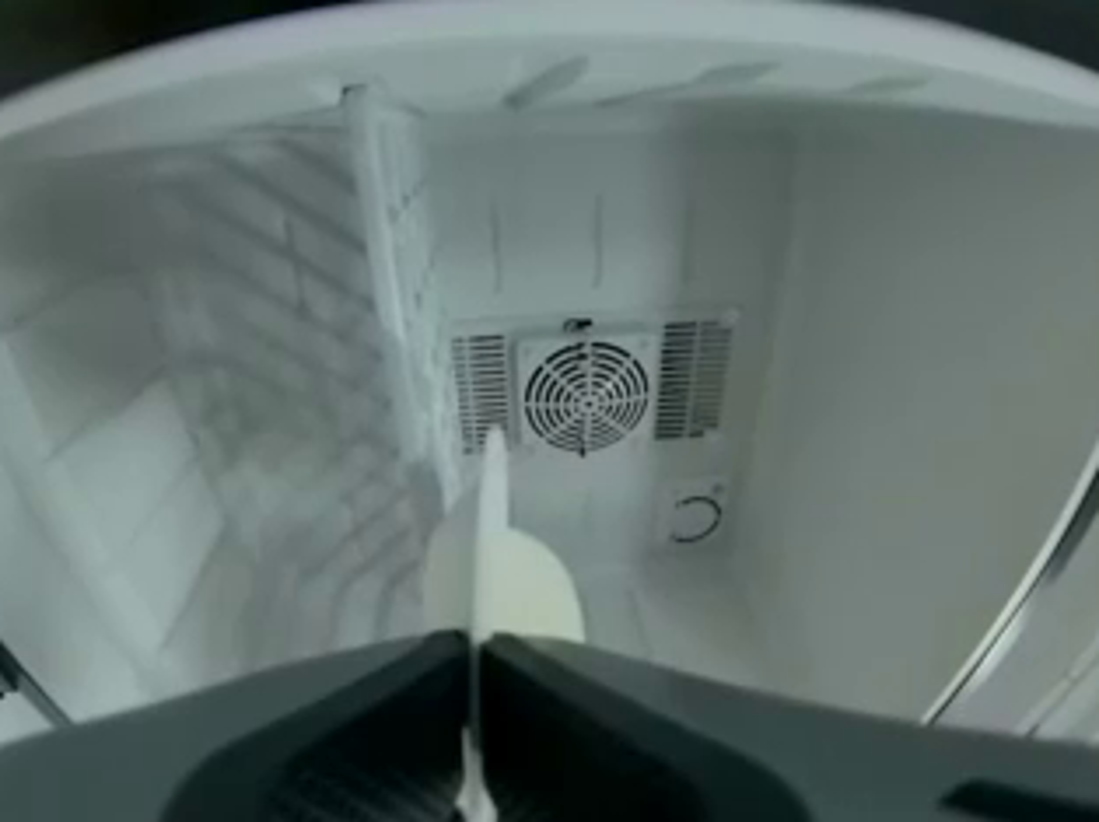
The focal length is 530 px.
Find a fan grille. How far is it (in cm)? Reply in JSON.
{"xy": [586, 393], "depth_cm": 32.3}
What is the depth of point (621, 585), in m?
0.392
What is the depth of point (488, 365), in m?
0.324
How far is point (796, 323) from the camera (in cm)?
29.3
